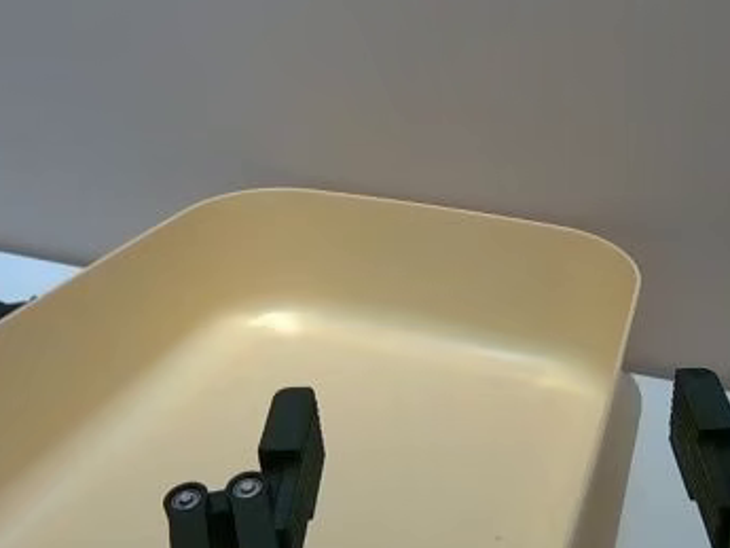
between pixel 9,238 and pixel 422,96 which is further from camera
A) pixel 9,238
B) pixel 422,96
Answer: A) pixel 9,238
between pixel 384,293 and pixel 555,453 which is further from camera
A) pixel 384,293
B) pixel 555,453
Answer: A) pixel 384,293
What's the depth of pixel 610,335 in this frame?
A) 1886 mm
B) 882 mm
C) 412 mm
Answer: C) 412 mm
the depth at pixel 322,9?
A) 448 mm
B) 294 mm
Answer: A) 448 mm
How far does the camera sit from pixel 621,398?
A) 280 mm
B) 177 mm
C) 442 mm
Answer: C) 442 mm
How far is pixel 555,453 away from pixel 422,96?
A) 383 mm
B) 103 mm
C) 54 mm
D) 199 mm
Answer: D) 199 mm
